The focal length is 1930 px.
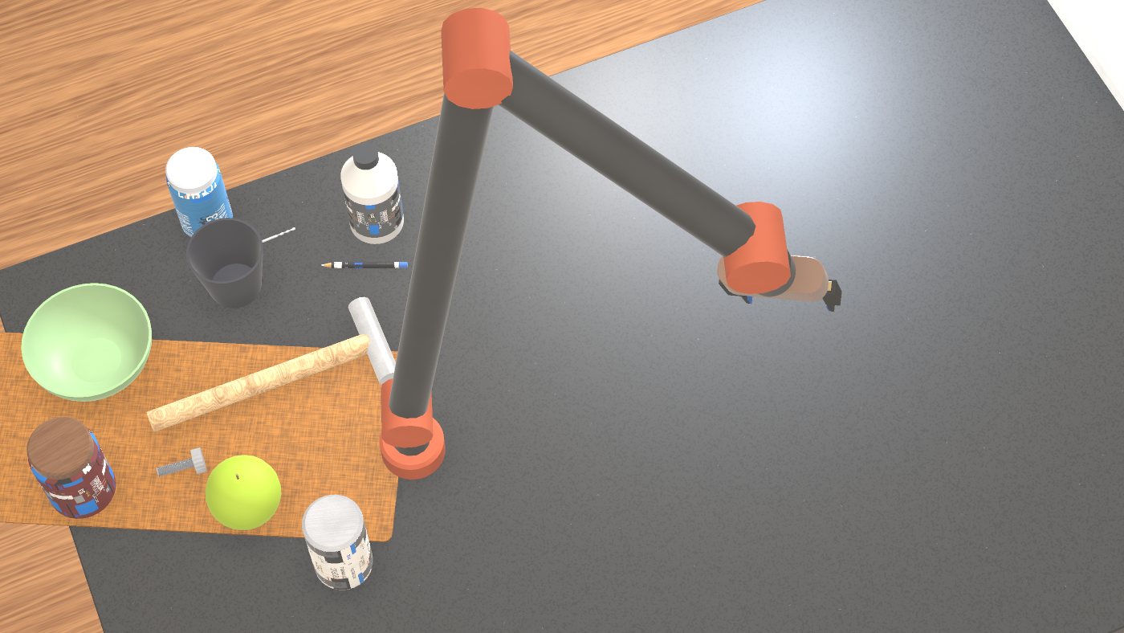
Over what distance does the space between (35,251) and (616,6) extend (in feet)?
3.482

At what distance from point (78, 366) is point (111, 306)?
81 millimetres

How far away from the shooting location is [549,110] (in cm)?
159.1

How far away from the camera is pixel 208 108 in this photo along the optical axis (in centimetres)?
323.7

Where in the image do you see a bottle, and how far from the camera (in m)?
(372, 195), 2.285 m

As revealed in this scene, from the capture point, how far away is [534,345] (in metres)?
2.308

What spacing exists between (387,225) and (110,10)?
1214mm

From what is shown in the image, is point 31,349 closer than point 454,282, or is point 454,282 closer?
point 454,282

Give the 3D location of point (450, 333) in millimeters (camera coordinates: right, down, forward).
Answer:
(-134, 21, 2317)

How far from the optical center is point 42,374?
2.260 meters

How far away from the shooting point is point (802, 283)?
5.922 ft

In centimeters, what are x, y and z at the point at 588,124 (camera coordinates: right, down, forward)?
(2.2, -15.9, 160.5)

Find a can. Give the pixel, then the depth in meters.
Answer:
[337,541], 2.054 meters

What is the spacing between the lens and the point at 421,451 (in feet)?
7.204

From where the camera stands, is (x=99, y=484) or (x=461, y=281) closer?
(x=99, y=484)

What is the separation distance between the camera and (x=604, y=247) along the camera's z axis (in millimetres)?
2374

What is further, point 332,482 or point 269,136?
point 269,136

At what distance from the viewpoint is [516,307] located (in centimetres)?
233.4

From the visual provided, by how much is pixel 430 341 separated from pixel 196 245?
463mm
